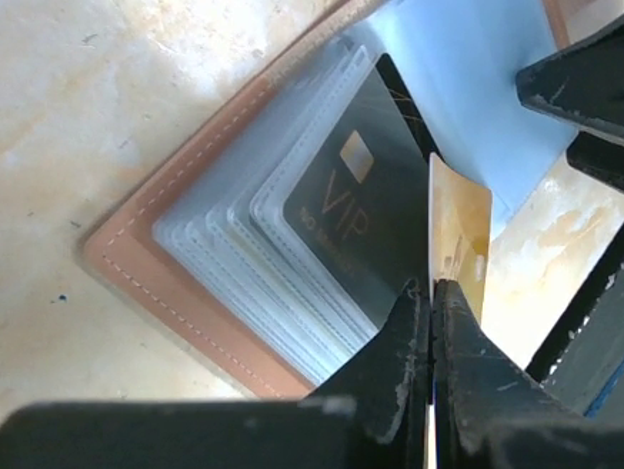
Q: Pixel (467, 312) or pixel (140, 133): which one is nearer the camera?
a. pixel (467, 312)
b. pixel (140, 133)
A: a.
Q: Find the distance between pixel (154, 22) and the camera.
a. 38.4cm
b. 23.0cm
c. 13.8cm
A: c.
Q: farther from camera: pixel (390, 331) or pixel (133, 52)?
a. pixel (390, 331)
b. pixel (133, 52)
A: b.
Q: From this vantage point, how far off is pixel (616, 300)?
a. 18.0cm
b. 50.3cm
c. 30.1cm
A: c.
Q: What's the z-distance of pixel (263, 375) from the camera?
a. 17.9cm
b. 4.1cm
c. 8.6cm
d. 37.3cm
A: a.
